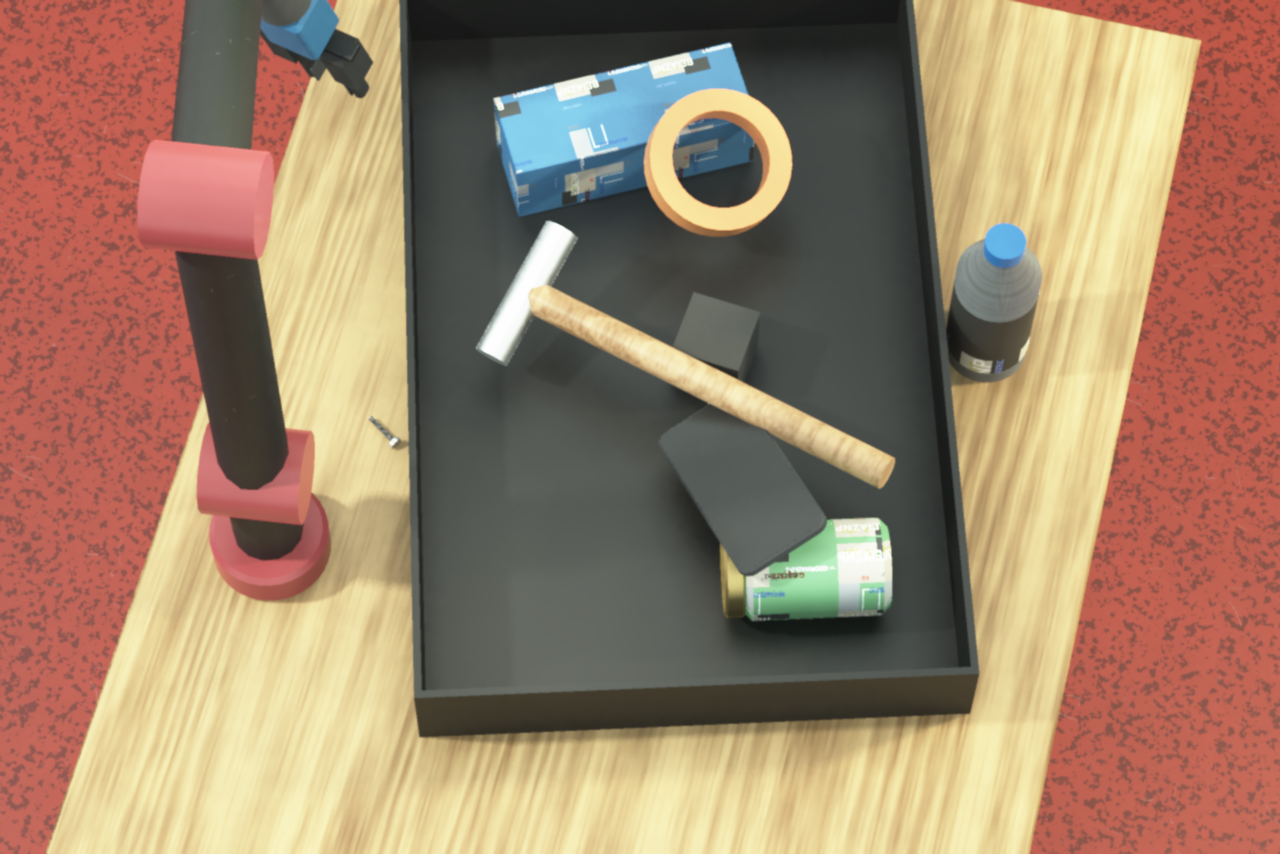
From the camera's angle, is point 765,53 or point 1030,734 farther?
point 765,53

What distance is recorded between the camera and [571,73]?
2.82 m

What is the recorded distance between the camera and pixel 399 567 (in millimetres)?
2632

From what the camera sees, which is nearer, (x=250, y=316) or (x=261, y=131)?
(x=250, y=316)

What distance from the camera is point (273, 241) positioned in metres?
2.76

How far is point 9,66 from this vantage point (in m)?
3.85

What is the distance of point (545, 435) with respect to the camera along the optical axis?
2678 mm

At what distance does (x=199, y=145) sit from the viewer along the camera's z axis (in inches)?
86.77

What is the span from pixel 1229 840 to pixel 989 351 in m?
0.97

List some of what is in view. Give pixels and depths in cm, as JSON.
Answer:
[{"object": "bolt", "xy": [392, 440], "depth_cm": 266.9}]

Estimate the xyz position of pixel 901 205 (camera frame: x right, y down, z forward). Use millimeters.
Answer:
(204, -173, 2770)

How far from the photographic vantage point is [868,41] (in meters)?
2.84

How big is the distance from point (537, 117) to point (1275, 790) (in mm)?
1186

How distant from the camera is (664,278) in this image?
2.74 metres

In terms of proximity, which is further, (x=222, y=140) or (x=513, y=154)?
(x=513, y=154)

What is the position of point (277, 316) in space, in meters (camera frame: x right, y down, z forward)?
(-0.278, -0.085, 2.727)

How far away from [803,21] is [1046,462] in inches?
16.72

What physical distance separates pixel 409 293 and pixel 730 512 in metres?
0.30
